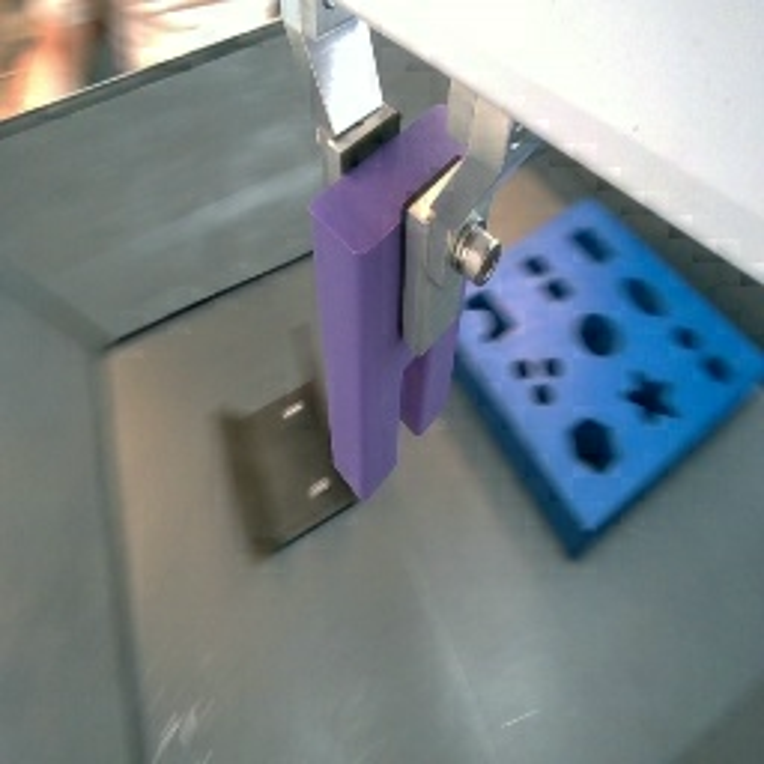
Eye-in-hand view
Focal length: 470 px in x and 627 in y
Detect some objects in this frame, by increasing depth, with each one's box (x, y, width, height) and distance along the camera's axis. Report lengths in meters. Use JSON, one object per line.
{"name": "metal bracket", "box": [403, 84, 137, 271], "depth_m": 0.112}
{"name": "blue shape sorting board", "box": [457, 200, 307, 355], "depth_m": 0.438}
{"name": "metal bracket", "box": [221, 382, 137, 170], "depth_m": 0.469}

